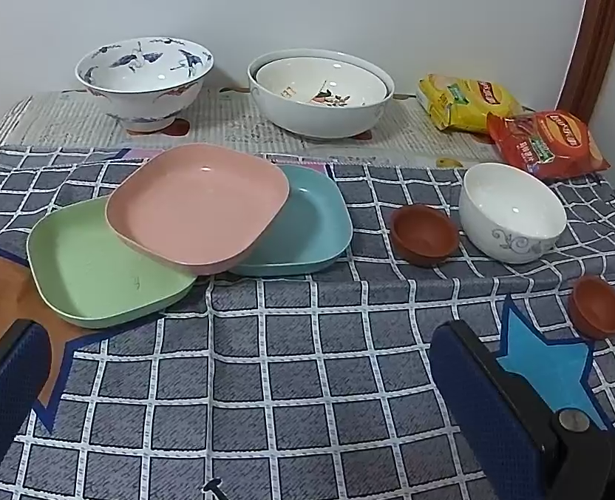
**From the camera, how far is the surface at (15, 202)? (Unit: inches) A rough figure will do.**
Around 16 inches.

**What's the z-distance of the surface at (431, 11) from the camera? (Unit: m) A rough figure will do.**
Around 0.62 metres.

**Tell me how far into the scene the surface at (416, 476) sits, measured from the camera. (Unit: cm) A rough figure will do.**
Around 28 centimetres.

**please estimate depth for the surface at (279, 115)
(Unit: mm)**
Around 527 millimetres.

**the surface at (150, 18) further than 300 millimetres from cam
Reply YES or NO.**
YES.

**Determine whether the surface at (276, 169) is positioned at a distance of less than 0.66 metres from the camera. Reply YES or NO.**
YES.

